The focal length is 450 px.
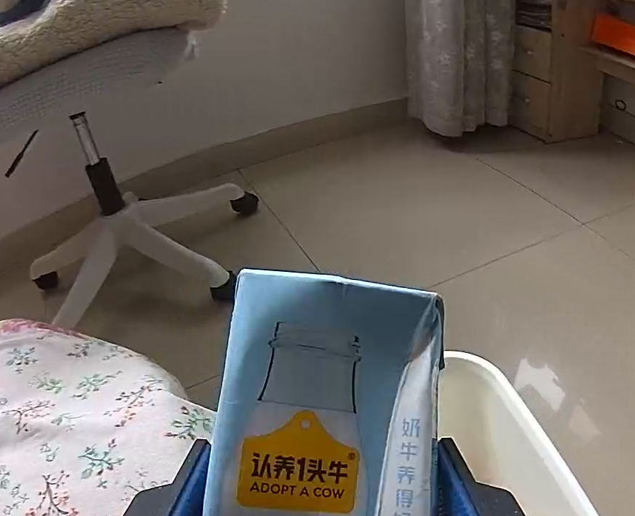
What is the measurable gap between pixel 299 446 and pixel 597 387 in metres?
0.660

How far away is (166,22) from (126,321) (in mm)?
569

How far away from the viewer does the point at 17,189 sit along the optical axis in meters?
1.085

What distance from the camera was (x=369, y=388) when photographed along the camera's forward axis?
9.5 cm

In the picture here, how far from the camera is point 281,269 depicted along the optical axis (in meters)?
0.898

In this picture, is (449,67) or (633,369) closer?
(633,369)

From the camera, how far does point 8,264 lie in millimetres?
1146

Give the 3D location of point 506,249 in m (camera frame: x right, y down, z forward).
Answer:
(0.381, -0.027, 0.863)

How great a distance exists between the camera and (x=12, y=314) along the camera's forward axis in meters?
0.946

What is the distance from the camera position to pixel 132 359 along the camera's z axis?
437 millimetres

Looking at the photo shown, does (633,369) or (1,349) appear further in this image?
(633,369)

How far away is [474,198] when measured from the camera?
1.036 meters

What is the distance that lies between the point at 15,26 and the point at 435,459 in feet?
2.265

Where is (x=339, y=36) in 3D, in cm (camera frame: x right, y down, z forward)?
(6.3, -68.9, 127.1)

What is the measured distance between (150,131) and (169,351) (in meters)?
0.729

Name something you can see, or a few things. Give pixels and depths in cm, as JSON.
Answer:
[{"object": "blue milk carton", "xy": [312, 490], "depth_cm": 8.4}, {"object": "white trash bin", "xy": [516, 438], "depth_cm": 27.4}]

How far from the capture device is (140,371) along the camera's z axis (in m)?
0.400

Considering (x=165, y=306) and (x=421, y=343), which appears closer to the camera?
(x=421, y=343)
